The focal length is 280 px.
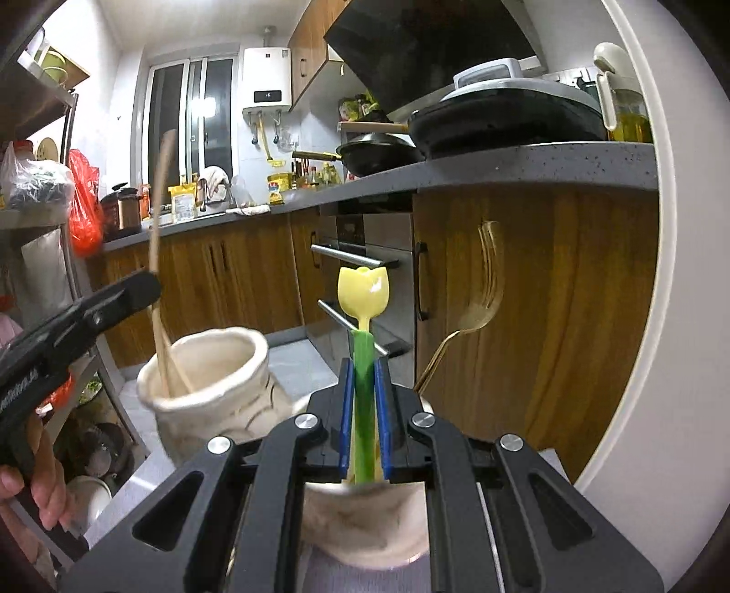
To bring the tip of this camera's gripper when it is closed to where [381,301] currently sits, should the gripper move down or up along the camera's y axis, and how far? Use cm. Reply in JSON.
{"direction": "up", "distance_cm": 3.6}

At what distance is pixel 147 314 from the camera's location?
3.881 ft

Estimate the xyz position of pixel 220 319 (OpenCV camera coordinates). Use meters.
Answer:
(-0.763, 0.112, 1.383)

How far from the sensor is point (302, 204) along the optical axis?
105.2 cm

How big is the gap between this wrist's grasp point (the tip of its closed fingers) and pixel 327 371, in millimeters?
1235

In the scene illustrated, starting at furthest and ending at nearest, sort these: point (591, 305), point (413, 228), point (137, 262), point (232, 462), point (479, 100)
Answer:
1. point (137, 262)
2. point (413, 228)
3. point (479, 100)
4. point (591, 305)
5. point (232, 462)

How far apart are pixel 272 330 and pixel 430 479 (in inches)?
62.14

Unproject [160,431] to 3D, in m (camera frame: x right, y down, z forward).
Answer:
(-0.108, 0.071, 0.110)

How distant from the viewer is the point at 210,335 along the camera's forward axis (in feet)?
0.550

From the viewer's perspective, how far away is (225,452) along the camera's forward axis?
62 millimetres

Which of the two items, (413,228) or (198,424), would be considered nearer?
(198,424)

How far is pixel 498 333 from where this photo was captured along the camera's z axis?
38.0 cm

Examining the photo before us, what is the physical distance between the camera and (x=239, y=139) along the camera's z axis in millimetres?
1622

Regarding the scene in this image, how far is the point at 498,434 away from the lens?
401mm

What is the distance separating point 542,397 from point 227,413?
384mm

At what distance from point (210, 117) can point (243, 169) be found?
1.919 ft

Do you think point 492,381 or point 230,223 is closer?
point 492,381

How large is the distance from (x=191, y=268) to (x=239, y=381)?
140.9cm

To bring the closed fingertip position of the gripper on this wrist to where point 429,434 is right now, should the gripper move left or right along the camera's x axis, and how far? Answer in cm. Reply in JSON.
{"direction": "right", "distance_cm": 1.8}

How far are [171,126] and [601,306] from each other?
2.451 meters

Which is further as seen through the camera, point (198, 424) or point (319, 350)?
point (319, 350)

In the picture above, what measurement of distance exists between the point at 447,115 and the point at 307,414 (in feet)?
1.228

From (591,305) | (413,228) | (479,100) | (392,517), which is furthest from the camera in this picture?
(413,228)

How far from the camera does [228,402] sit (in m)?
0.111

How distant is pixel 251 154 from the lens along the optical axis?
1.679m

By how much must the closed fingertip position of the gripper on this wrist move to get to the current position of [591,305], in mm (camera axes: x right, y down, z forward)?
(256, -29, 107)

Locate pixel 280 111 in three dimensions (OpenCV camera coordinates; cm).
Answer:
(-58.7, -135.7, 164.7)
